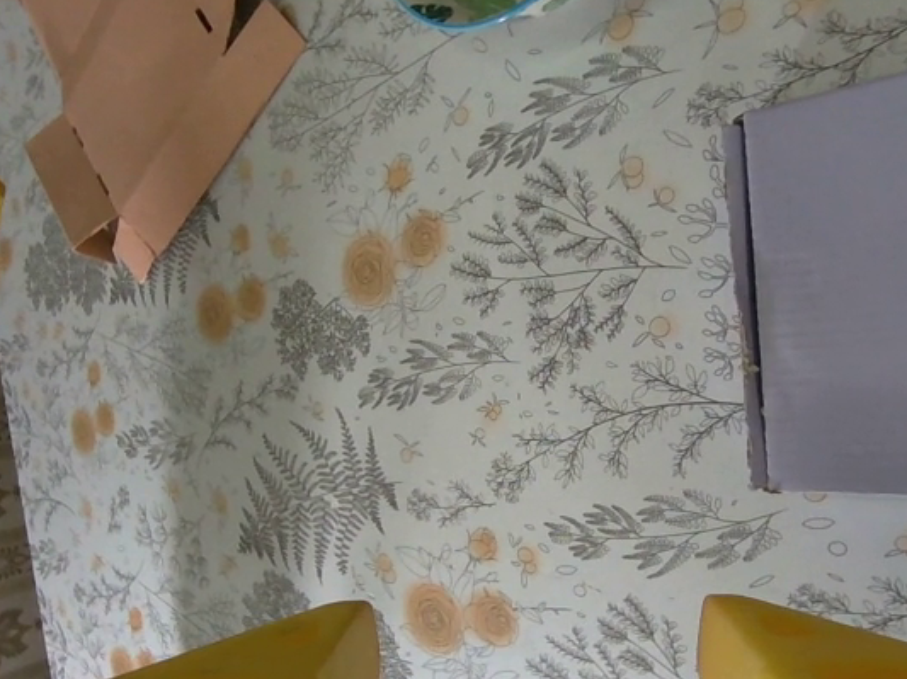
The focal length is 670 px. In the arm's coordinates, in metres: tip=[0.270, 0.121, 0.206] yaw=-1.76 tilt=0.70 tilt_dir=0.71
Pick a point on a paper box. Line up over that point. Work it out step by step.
Paper box: pixel (902, 205)
Spot straight below the gripper: (788, 468)
Offset right in the picture ≈ 0.035 m
Offset up in the picture ≈ 0.085 m
Picture right, in the arm's axes = (cos(yaw), sin(yaw)) = (cos(-1.76), sin(-1.76)) = (-0.188, -0.982)
Picture up, in the arm's axes = (-sin(yaw), cos(yaw)) = (0.982, -0.188)
Move = offset right × picture right + offset up × picture up = 0.035 × (-0.188, -0.982) + 0.085 × (0.982, -0.188) = (0.077, -0.050) m
Target = tip + move = (0.270, 0.121) + (0.077, -0.050) = (0.347, 0.071) m
Length of the move = √(0.077² + (-0.050)²) = 0.092 m
Lined up already (within 0.02 m)? 0.092 ≥ 0.02, so no
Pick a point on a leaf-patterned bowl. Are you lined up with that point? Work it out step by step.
Leaf-patterned bowl: pixel (451, 0)
Spot straight below the gripper: (788, 468)
Offset right in the picture ≈ -0.134 m
Offset up in the picture ≈ 0.194 m
Picture right, in the arm's axes = (cos(yaw), sin(yaw)) = (cos(-1.76), sin(-1.76)) = (-0.188, -0.982)
Picture up, in the arm's axes = (-sin(yaw), cos(yaw)) = (0.982, -0.188)
Move = offset right × picture right + offset up × picture up = -0.134 × (-0.188, -0.982) + 0.194 × (0.982, -0.188) = (0.216, 0.095) m
Target = tip + move = (0.270, 0.121) + (0.216, 0.095) = (0.486, 0.216) m
Length of the move = √(0.216² + 0.095²) = 0.236 m
Lined up (within 0.02 m)? 0.236 ≥ 0.02, so no
